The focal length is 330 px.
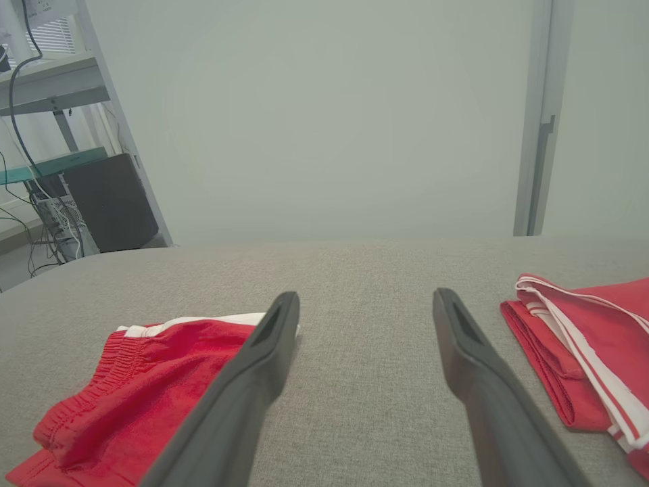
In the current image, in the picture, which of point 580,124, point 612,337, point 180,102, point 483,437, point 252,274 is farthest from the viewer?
point 180,102

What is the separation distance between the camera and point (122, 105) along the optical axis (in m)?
0.909

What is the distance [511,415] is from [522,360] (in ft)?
0.737

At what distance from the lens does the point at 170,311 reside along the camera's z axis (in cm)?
40.9

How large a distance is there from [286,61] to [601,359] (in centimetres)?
78.8

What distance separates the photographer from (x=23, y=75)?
3.122 feet

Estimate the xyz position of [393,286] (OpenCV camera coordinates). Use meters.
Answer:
(0.081, 0.050, 0.382)

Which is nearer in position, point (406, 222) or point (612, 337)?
point (612, 337)

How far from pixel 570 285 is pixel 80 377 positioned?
0.489 meters

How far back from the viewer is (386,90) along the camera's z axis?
73.7cm

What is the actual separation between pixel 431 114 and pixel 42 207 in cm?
143.9

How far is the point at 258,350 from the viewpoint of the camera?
8.3cm

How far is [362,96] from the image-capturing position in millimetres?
754

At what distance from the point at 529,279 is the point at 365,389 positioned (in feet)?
0.572

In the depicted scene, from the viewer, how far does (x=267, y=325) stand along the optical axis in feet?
0.303

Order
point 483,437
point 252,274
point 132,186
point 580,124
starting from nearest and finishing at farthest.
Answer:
point 483,437, point 252,274, point 580,124, point 132,186

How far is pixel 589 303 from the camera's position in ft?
0.837

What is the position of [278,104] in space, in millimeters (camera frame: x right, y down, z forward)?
(-103, -320, 808)

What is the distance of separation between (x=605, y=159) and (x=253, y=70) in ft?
2.612

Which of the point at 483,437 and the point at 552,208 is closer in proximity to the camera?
the point at 483,437

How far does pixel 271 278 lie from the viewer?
45.5 cm

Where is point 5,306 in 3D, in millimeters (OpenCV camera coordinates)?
(-461, 92, 509)

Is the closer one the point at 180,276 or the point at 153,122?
the point at 180,276
